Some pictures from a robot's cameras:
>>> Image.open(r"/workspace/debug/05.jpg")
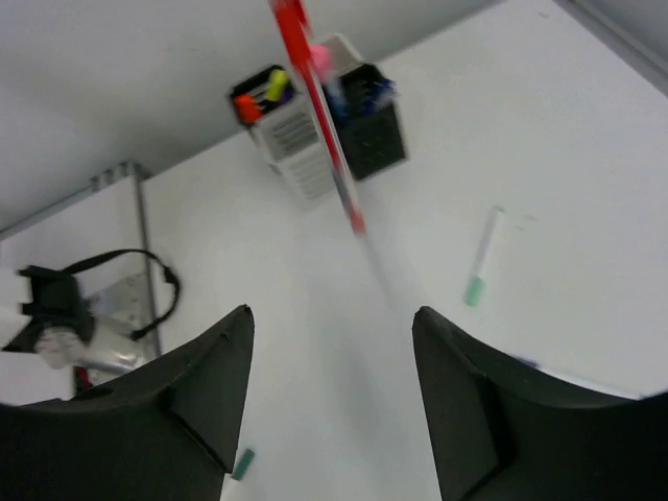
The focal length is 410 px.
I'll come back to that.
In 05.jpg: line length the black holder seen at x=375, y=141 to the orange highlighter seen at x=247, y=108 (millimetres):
172
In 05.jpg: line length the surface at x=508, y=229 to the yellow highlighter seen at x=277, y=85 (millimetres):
331
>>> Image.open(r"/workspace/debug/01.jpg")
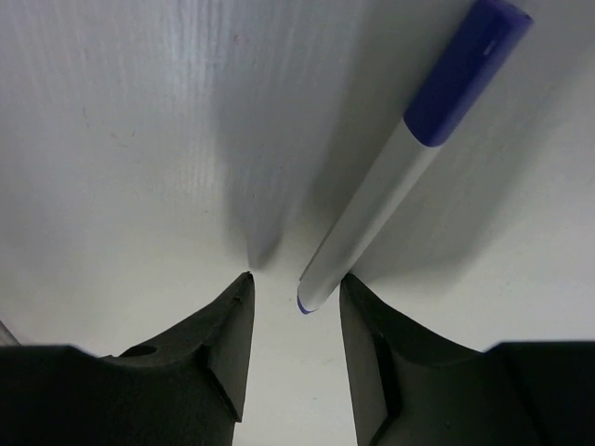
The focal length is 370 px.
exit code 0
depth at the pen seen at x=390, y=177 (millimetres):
105
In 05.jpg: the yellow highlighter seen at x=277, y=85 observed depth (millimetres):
512
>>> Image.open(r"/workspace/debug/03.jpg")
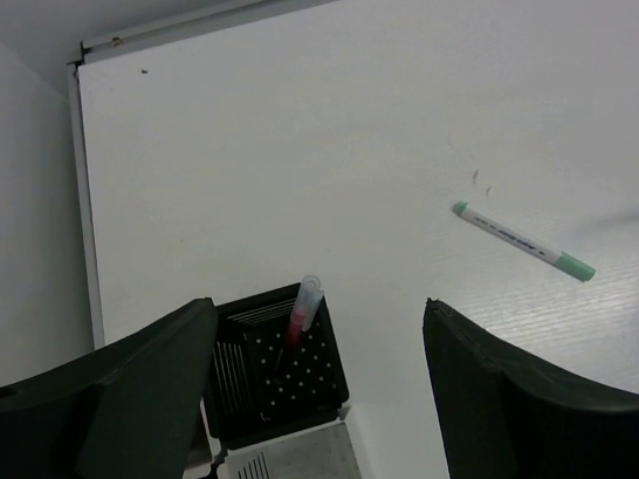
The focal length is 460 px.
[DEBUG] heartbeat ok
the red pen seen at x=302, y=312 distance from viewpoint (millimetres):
282
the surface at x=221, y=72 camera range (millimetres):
459
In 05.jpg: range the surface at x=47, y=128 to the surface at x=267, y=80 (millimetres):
380
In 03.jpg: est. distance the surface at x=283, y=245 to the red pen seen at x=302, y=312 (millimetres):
131
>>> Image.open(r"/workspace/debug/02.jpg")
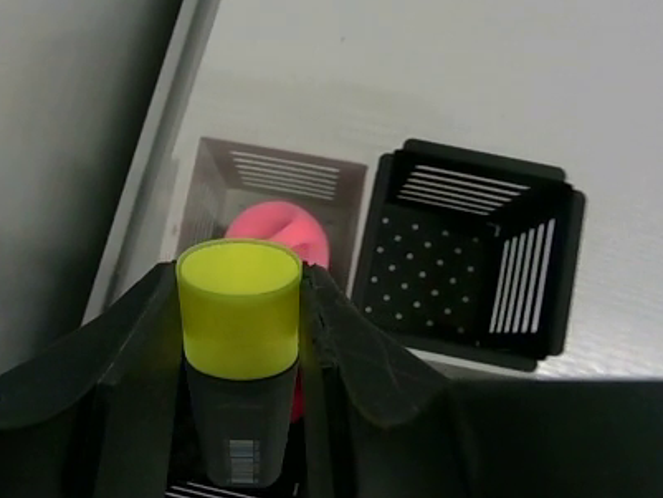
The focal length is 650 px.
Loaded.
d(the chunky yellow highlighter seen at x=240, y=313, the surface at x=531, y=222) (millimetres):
221
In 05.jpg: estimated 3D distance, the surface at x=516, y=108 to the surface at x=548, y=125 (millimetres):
50
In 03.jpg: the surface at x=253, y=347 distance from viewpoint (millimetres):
384
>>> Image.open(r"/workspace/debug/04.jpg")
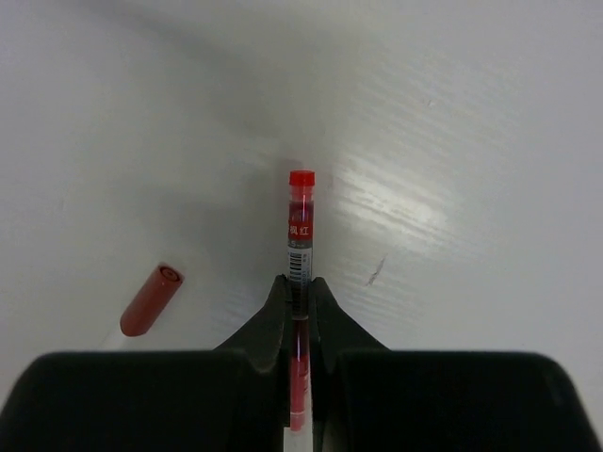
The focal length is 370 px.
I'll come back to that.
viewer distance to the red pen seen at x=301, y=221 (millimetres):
132
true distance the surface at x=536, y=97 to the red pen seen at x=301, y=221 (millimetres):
104
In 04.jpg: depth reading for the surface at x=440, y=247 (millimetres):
155
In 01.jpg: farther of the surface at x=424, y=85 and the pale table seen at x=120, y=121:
pale table seen at x=120, y=121
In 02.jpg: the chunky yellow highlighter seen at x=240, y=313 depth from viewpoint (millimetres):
130
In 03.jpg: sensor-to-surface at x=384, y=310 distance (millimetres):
380
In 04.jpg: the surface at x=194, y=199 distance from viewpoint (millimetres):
146
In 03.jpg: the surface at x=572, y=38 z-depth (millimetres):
426
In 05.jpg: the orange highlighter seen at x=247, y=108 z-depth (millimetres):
528
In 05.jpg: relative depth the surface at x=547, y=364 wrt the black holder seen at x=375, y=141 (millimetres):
-109
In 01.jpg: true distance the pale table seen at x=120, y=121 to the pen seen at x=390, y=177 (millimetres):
85
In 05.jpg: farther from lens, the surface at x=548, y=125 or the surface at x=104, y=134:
surface at x=104, y=134
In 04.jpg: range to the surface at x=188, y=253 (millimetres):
151
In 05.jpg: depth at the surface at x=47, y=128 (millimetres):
641
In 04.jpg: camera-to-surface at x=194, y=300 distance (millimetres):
156
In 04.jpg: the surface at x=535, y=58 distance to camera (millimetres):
139
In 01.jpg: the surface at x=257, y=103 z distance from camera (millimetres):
99
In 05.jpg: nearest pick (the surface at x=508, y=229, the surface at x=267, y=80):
surface at x=508, y=229
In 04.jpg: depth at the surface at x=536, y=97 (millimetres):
142
